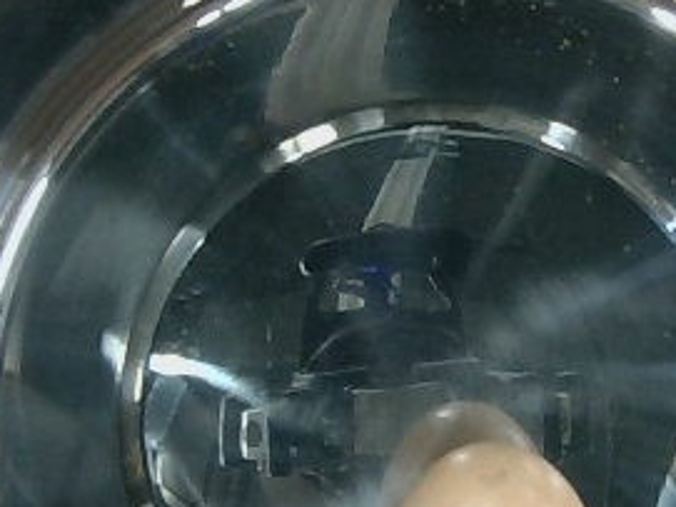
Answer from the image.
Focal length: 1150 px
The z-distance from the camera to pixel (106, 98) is 21.8 centimeters.
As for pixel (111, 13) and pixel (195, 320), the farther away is pixel (195, 320).
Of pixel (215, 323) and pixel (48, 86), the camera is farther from pixel (215, 323).
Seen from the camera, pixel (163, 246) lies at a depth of 24.5 centimeters.
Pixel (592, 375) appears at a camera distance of 25.2 centimeters.
